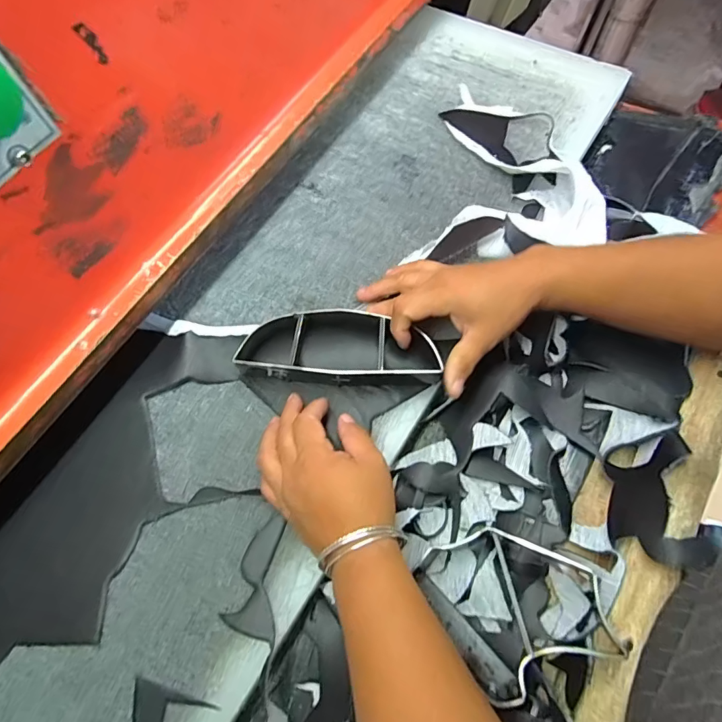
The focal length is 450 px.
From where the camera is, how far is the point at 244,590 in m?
0.358

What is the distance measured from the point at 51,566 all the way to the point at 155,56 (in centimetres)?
39.8

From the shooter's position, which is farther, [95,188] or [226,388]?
[226,388]

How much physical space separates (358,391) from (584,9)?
180.9 centimetres

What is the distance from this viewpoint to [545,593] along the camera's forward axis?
0.355 m

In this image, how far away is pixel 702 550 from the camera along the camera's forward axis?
0.323 metres

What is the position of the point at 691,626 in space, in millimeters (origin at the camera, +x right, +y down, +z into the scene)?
(158, 127, 220)

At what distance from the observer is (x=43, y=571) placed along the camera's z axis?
14.39 inches

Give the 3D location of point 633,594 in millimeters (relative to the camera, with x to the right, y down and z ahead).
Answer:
(197, 168, 331)

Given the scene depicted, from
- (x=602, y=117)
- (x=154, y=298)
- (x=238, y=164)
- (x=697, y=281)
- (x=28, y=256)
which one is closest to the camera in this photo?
(x=28, y=256)

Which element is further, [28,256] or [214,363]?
[214,363]

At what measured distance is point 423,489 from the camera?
0.395 metres

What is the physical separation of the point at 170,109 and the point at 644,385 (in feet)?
1.489

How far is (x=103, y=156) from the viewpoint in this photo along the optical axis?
0.318 m

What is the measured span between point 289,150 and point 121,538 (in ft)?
1.318

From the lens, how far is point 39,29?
24.9 centimetres

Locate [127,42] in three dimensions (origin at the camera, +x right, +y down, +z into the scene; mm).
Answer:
(-154, -210, 292)

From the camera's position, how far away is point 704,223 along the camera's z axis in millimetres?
484

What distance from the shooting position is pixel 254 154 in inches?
17.28

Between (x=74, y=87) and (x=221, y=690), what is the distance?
420 millimetres

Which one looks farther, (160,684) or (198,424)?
(198,424)

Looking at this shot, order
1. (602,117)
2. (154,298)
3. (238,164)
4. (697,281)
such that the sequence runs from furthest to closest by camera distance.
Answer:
(602,117) > (238,164) > (154,298) > (697,281)

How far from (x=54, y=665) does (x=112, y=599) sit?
5.5 centimetres
